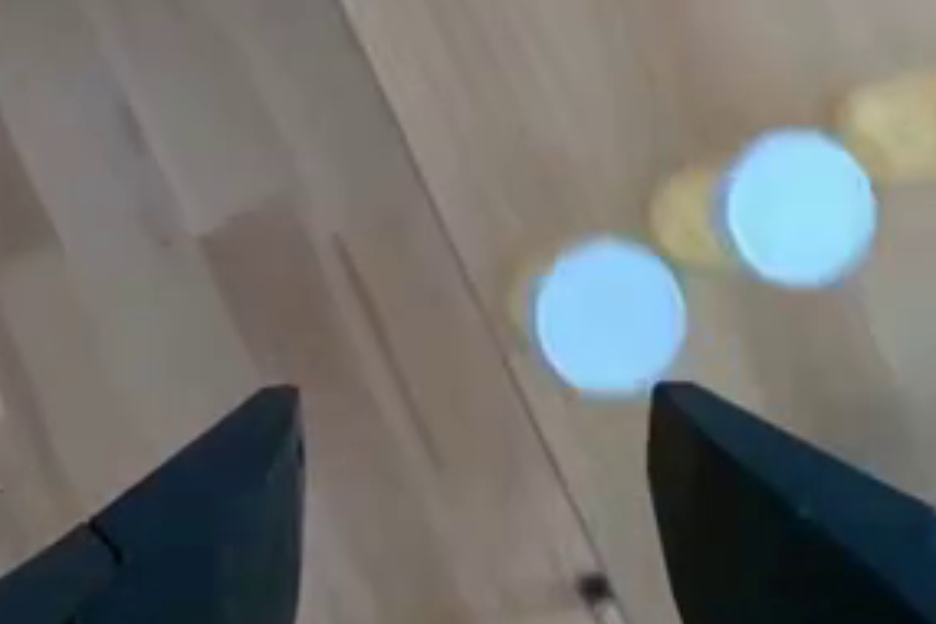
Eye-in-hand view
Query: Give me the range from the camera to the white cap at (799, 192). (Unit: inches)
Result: 7.3in
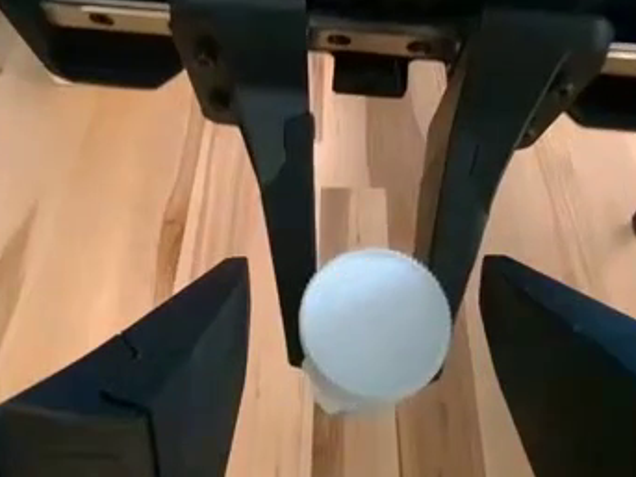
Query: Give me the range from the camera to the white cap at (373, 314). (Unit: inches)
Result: 4.2in
